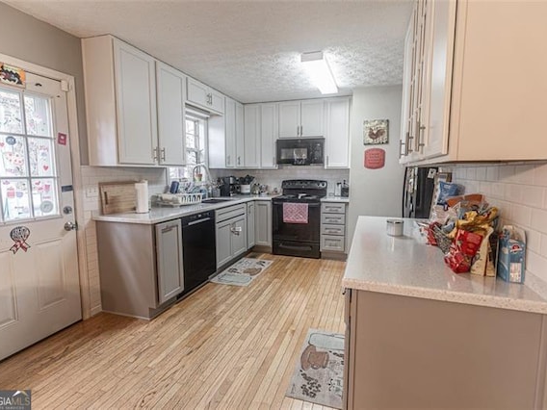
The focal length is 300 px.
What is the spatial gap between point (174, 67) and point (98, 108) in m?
1.01

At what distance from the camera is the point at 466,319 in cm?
106

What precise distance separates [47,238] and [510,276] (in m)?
2.96

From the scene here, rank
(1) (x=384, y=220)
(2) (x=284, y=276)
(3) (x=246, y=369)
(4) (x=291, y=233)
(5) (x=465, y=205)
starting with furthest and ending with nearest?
(4) (x=291, y=233) → (2) (x=284, y=276) → (1) (x=384, y=220) → (3) (x=246, y=369) → (5) (x=465, y=205)

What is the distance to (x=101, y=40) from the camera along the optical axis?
98.3 inches

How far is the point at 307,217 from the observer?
4.33 metres

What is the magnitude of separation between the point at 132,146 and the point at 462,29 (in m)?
2.60

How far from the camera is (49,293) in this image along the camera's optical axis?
93.9 inches

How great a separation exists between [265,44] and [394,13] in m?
1.06

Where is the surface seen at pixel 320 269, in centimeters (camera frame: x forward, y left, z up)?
(396, -63, -87)

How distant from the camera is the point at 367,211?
4.08m

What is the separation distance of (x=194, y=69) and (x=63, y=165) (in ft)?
5.42

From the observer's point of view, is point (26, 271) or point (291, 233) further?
point (291, 233)

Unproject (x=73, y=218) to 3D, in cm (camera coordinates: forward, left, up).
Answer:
(256, 169, -12)

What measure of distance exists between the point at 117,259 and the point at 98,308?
0.53 metres

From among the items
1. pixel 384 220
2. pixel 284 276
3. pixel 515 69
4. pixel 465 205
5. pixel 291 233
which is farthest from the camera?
pixel 291 233

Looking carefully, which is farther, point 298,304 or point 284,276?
point 284,276

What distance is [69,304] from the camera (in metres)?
2.55

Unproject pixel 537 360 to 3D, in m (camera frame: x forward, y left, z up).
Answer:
(1.01, -0.91, -0.54)

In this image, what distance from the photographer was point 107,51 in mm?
2496

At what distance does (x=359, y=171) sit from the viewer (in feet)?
13.4

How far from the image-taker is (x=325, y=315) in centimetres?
272

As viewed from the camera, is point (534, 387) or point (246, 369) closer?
point (534, 387)
